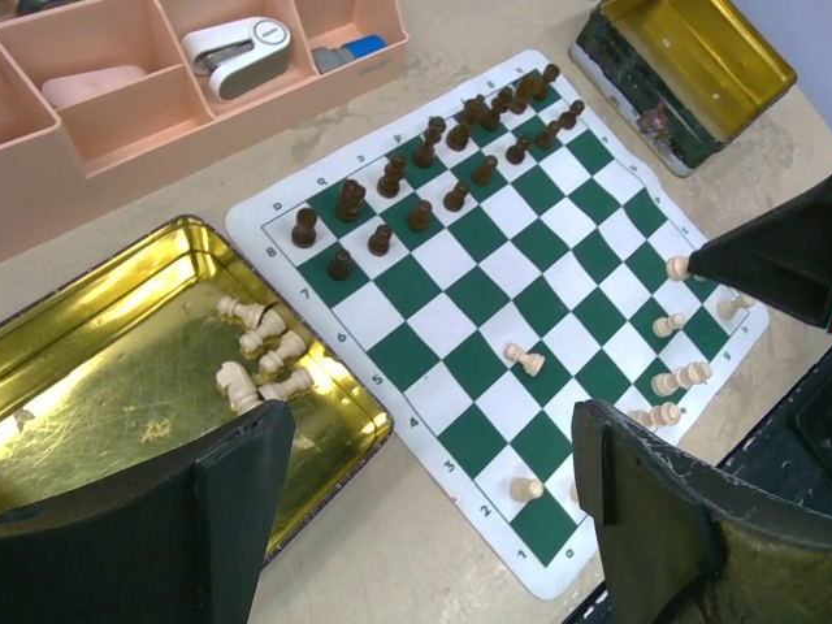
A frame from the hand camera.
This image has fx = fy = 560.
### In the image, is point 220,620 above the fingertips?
No.

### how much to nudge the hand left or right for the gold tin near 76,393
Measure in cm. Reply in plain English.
In the left-right direction, the gold tin near 76,393 is displaced from the claw by 21.1 cm to the left.

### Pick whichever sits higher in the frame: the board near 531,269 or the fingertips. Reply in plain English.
In the frame, the board near 531,269 appears higher than the fingertips.

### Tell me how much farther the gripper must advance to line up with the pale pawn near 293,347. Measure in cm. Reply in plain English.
Only counting the approach direction, the pale pawn near 293,347 is forward of the fingertip plane by 13.3 cm.

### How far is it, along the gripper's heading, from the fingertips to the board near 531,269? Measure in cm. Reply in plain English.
The approach depth from the fingertips to the board near 531,269 is about 24.0 cm.

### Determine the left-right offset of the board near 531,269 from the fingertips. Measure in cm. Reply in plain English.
The lateral move that lines the hand up with the board near 531,269 is 5.6 cm to the right.

